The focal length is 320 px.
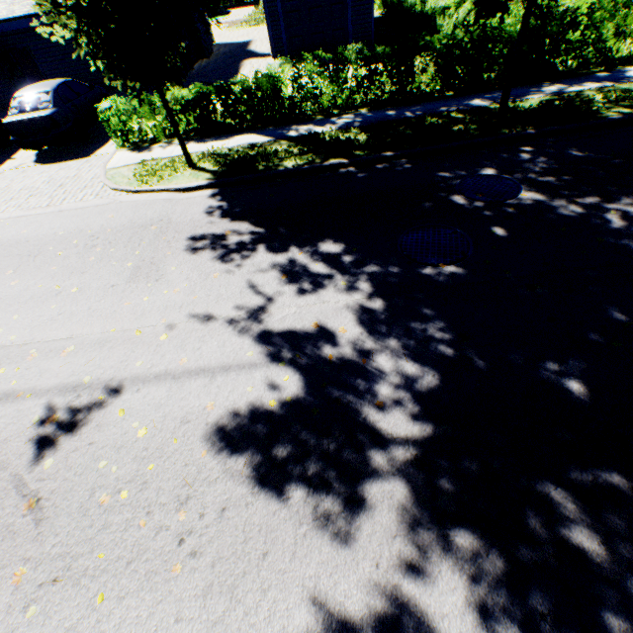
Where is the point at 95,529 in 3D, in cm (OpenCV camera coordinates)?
(-214, 206, 306)

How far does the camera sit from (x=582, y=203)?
215 inches

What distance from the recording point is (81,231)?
7.01 m

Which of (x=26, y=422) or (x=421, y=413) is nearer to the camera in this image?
(x=421, y=413)

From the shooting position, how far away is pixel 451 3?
41.8ft

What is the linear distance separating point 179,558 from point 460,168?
7.94 m

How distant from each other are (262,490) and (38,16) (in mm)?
18280

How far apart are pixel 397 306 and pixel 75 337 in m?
4.86

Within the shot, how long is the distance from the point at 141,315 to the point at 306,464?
354 centimetres

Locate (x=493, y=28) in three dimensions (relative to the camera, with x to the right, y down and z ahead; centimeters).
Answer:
(486, -794, 871)

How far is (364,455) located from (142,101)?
8438 mm

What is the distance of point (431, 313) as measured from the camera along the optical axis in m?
4.29

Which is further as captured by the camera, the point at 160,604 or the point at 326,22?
the point at 326,22

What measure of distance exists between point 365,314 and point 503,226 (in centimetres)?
300

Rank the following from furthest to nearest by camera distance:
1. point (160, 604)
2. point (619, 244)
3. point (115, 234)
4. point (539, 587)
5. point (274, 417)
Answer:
1. point (115, 234)
2. point (619, 244)
3. point (274, 417)
4. point (160, 604)
5. point (539, 587)

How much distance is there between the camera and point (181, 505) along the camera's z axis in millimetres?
3100

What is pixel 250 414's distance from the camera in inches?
143

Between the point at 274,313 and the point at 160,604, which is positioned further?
the point at 274,313

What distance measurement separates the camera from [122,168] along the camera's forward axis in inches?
353

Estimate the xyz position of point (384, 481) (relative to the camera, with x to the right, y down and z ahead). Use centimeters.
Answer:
(65, 157, 302)

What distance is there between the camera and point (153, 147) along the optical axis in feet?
32.2

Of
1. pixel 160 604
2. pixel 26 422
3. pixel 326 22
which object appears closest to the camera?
pixel 160 604

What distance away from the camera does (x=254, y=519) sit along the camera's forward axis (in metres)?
2.94
